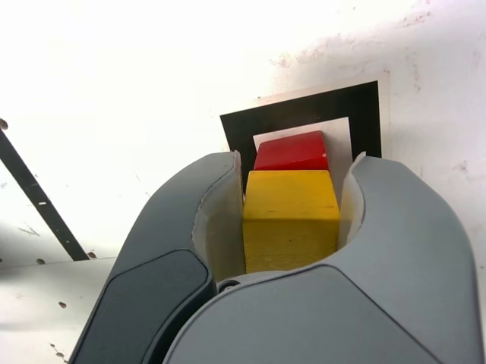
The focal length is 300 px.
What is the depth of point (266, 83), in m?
0.18
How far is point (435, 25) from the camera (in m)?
0.15
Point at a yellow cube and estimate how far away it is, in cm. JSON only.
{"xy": [298, 236], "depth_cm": 11.8}
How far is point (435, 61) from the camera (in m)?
0.16
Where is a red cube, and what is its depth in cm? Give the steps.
Position in the image: (298, 152)
Endpoints: (258, 151), (325, 150)
Apparent size = √((325 - 258)² + (151 - 150)²) = 67 px
Actual size ≈ 4.1 cm
Depth = focal length · actual size / apparent size = 300 · 4.1 / 67 = 18.4 cm
